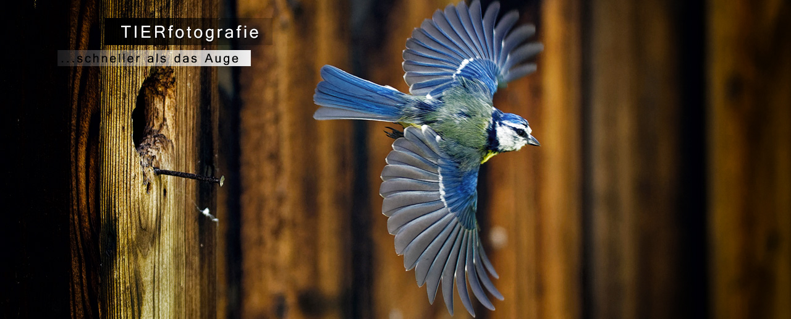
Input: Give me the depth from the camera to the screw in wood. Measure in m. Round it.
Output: 0.26 metres
